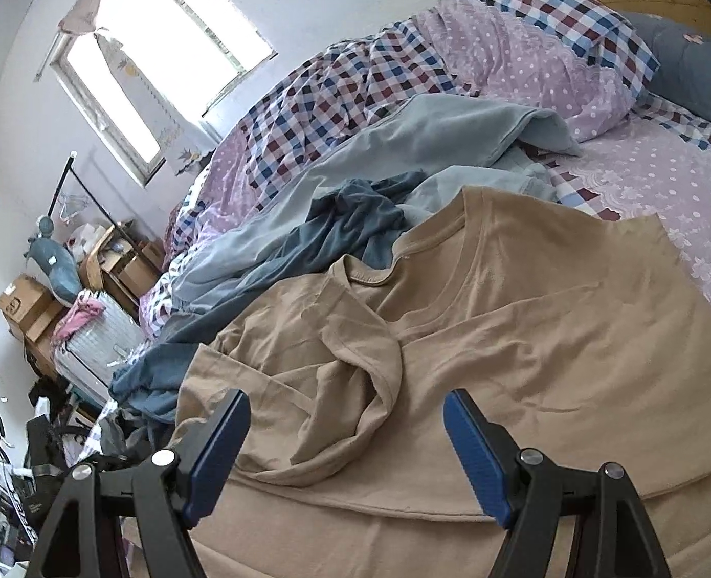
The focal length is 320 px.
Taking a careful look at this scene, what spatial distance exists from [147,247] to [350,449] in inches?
64.44

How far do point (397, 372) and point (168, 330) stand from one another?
507mm

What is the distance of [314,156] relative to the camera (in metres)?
0.636

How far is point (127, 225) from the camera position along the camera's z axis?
1.401m

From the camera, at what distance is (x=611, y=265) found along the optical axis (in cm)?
18.1

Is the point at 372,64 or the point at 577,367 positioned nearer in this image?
the point at 577,367

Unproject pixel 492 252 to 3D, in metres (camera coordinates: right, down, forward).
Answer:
(0.110, -0.030, 0.235)

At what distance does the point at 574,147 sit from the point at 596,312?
287 millimetres

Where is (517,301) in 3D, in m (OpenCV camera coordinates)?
(0.120, 0.007, 0.210)

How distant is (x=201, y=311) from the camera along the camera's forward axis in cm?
54.9

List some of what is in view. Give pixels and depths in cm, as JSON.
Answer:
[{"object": "dark blue garment", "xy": [345, 221], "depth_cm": 38.7}, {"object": "pale grey-blue garment", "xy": [405, 133], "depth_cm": 49.0}, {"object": "tan T-shirt", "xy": [533, 342], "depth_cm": 18.4}]

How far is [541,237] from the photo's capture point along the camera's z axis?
0.736ft

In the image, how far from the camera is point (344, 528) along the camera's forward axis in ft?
0.492

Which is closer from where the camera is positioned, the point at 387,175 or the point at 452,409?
the point at 452,409

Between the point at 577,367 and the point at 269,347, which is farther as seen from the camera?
the point at 269,347

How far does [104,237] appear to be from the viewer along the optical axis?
1.197m

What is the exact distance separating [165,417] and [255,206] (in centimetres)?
50.9

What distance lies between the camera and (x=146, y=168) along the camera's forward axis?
1280 mm
